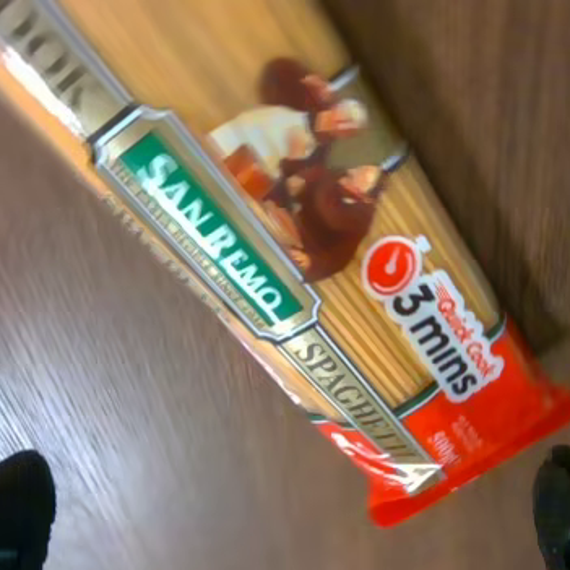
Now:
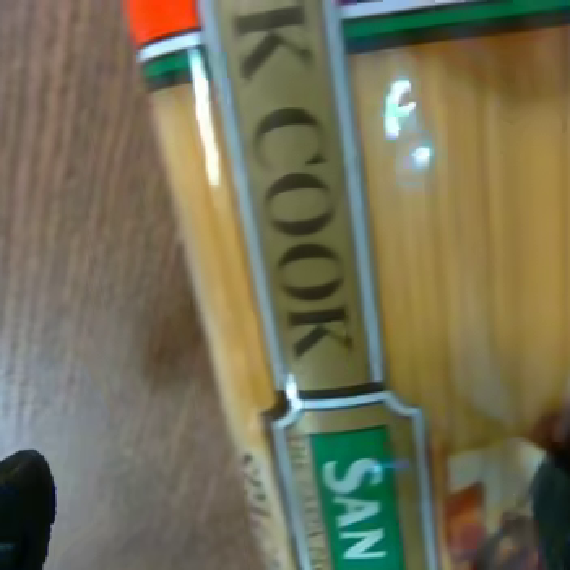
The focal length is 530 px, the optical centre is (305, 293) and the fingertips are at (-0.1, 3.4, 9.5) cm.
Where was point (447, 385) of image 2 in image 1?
[179, 85]
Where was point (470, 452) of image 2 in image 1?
[221, 126]
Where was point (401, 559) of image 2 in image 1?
[223, 213]
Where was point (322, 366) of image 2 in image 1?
[94, 110]
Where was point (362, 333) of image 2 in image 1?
[102, 77]
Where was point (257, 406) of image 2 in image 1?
[82, 160]
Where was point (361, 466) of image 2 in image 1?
[158, 163]
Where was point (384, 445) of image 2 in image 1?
[162, 142]
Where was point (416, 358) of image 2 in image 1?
[148, 74]
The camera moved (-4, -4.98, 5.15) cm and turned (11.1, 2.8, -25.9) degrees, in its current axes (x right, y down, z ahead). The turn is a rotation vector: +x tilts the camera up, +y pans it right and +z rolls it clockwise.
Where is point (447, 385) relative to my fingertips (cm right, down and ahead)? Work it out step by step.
Same point in image 1: (179, 85)
Lens distortion: small
Without the rotation = (179, 85) rotated by (-11.1, -2.8, 25.9) degrees = (237, 155)
Parallax in y = 155 - 385 = -230 px
Pixels from centre = 155 - 293 = -138 px
Depth = (focal length × move down - pixels from centre × move ahead) / parallax = (530 × (-4.98) - (-138) × 5.15) / (-230) = (-2639.4 - (-710.7)) / (-230) = -1928.7 / (-230) = 8.4 cm
Right of the camera = (x - centre x) × depth / focal length = (447 - 305) × 8.4 / 530 = 2.3 cm
Down from the camera = (y - centre y) × depth / focal length = (385 - 293) × 8.4 / 530 = 1.5 cm
From the fingertips = (right, down, depth) - fingertips = (2.3, 1.5, 8.4) - (-0.1, 3.4, 9.5) = (2.4, -1.9, -1.1) cm
Between the fingers? no
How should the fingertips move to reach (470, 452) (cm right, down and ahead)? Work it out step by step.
Same point in image 1: (221, 126)
Lens distortion: small
Without the rotation = (221, 126) rotated by (-11.1, -2.8, 25.9) degrees = (256, 205)
Parallax in y = 205 - 452 = -247 px
Pixels from centre = 205 - 293 = -88 px
Depth = (focal length × move down - pixels from centre × move ahead) / parallax = (530 × (-4.98) - (-88) × 5.15) / (-247) = (-2639.4 - (-453.2)) / (-247) = -2186.2 / (-247) = 8.9 cm
Right of the camera = (x - centre x) × depth / focal length = (470 - 305) × 8.9 / 530 = 2.8 cm
Down from the camera = (y - centre y) × depth / focal length = (452 - 293) × 8.9 / 530 = 2.7 cm
From the fingertips = (right, down, depth) - fingertips = (2.8, 2.7, 8.9) - (-0.1, 3.4, 9.5) = (2.9, -0.7, -0.6) cm
Between the fingers? maybe
